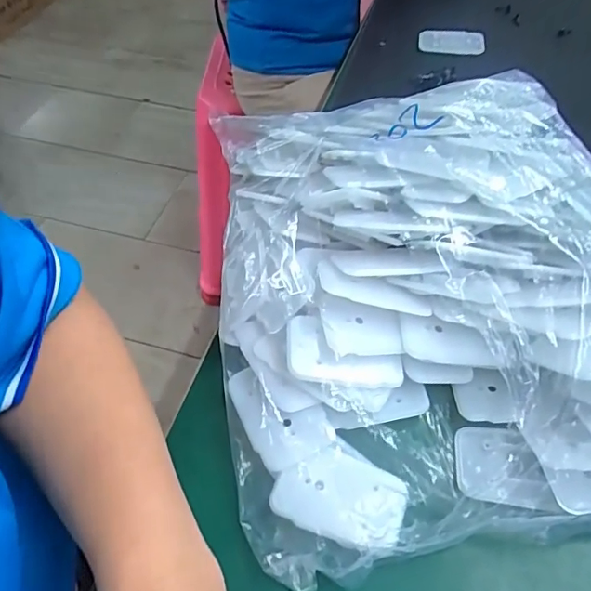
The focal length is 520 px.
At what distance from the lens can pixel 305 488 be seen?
282mm

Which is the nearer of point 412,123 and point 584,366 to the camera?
point 584,366

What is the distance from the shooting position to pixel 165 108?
69.70 inches

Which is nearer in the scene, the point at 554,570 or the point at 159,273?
the point at 554,570

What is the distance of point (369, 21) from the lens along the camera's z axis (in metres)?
0.634

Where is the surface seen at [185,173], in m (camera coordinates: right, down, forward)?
(-0.332, -0.369, 1.569)

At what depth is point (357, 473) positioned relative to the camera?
0.288m

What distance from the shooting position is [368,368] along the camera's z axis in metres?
0.300

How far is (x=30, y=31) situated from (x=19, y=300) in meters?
2.277

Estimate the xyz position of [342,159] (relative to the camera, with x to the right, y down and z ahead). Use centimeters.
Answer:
(3.2, -9.2, 35.2)

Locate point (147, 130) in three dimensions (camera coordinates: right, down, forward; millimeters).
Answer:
(-488, -543, 1710)

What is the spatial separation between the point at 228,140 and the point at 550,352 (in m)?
0.296

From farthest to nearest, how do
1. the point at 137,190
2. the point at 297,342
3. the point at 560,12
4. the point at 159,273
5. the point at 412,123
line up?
the point at 137,190, the point at 159,273, the point at 560,12, the point at 412,123, the point at 297,342

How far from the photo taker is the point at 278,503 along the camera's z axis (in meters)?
0.277

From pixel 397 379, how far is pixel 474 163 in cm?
14.5

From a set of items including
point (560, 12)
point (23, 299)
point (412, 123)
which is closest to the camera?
point (23, 299)

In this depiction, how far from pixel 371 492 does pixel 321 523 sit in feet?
0.105

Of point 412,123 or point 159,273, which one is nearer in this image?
point 412,123

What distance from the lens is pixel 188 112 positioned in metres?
1.739

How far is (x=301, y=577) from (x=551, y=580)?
0.408 ft

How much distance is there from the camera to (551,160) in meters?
0.335

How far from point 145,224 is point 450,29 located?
110.6 cm

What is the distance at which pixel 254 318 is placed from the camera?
0.331 meters
